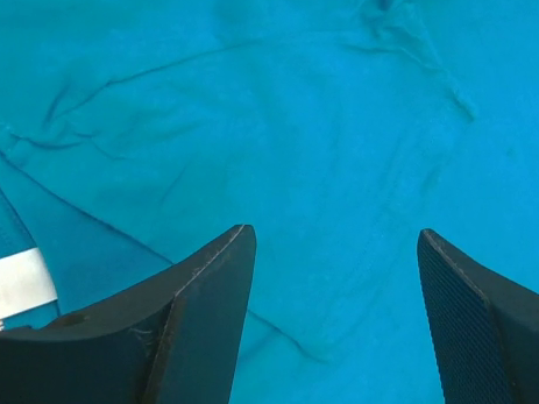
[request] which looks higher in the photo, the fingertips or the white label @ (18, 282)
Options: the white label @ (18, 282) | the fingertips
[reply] the fingertips
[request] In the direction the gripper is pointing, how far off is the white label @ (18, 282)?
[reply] 1.1 cm
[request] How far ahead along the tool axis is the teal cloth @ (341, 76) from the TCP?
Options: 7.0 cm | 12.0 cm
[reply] 12.0 cm
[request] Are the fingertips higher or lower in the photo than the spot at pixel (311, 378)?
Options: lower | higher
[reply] higher
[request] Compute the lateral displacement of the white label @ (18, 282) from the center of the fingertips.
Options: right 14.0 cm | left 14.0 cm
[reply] left 14.0 cm
